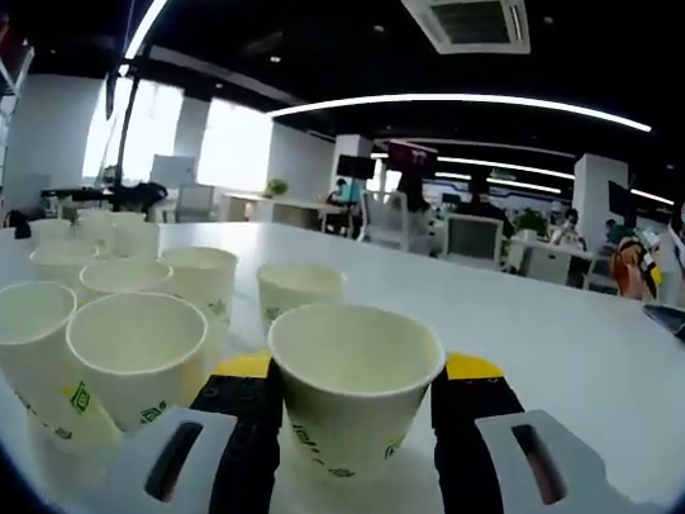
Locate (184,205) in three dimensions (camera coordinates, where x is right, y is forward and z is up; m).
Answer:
(-1.853, 2.692, 0.555)

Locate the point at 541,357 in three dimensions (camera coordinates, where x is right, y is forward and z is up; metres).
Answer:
(0.230, 0.235, -0.126)

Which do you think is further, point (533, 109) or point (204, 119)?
point (204, 119)

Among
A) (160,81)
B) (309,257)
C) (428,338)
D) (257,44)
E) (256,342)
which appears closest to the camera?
(428,338)

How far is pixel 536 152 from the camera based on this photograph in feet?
13.652

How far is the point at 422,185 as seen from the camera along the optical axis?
2028mm

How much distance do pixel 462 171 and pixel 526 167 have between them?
1.481 m

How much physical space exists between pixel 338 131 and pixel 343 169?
2767 mm

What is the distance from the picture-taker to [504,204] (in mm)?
5015

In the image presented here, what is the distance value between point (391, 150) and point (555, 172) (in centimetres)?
429.9

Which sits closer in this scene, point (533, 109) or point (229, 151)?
point (533, 109)

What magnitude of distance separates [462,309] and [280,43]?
376.4 cm

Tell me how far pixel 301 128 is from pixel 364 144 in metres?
1.555

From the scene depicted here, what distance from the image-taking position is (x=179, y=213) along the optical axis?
2674 millimetres

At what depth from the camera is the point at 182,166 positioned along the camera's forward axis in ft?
13.270

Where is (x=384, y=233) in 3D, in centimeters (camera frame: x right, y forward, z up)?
(32.6, 206.6, 18.2)

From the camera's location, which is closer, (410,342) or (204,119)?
(410,342)

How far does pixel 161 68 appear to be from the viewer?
295.4cm

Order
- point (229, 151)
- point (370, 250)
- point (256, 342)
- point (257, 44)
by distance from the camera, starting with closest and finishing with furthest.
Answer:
point (256, 342) → point (370, 250) → point (257, 44) → point (229, 151)

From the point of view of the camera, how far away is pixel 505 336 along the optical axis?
293 mm

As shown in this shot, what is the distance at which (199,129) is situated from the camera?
419.3 cm

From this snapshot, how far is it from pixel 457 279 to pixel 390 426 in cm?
54.0

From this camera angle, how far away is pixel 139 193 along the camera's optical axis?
5.505 feet
